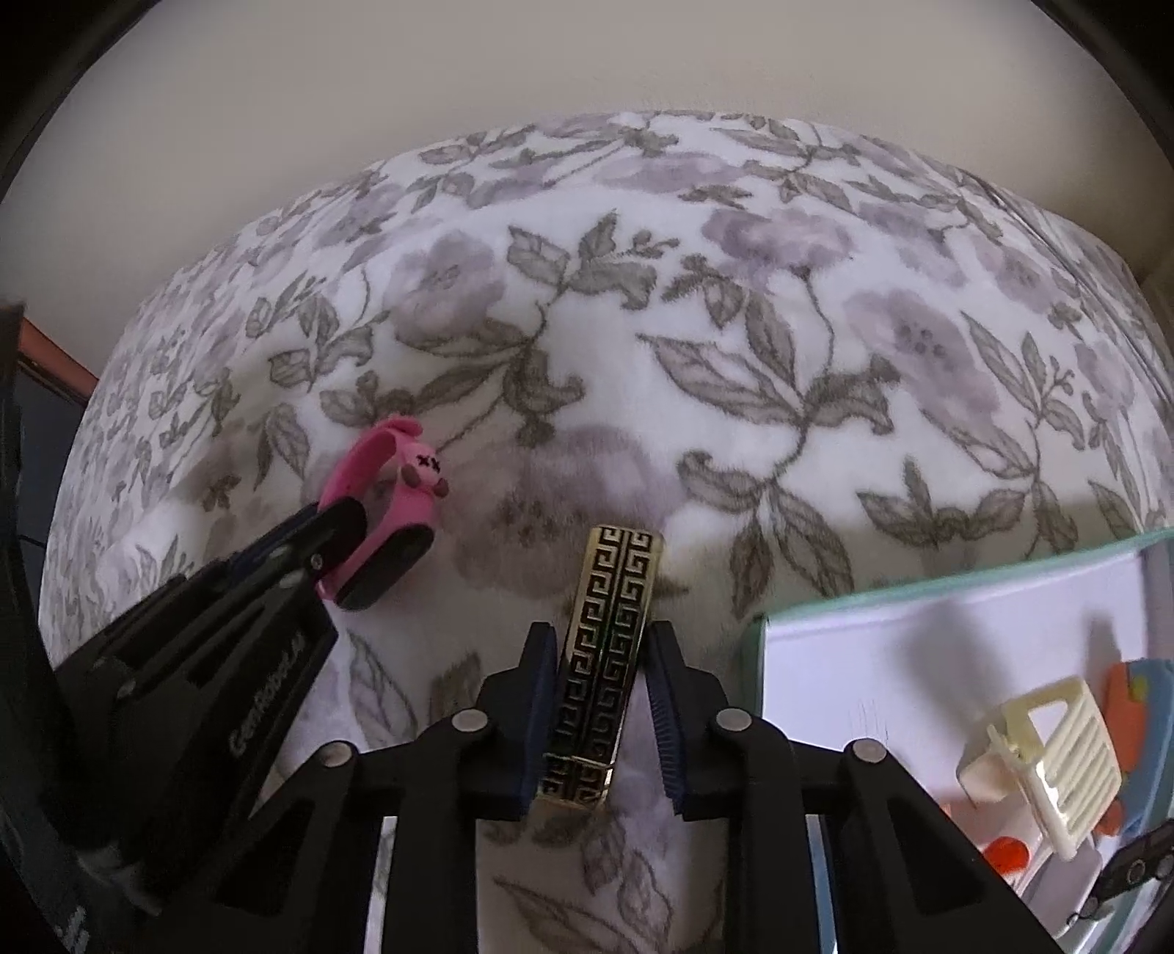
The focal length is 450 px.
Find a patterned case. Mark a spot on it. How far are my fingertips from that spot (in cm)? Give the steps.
Where the fingertips would meet: at (598, 641), depth ≈ 12.9 cm
Patterned case: at (606, 646), depth ≈ 11.2 cm
Forward = object depth - fingertip depth = 11.2 - 12.9 = -1.7 cm
Right of the fingertips ≈ 0.2 cm
Down from the fingertips ≈ -0.3 cm
Straight-line distance = sqrt(forward^2 + right^2 + down^2) = sqrt((-1.7)^2 + 0.2^2 + (-0.3)^2) = 1.7 cm
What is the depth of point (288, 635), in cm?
7.9
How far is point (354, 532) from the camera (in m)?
0.144
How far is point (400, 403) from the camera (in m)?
0.165
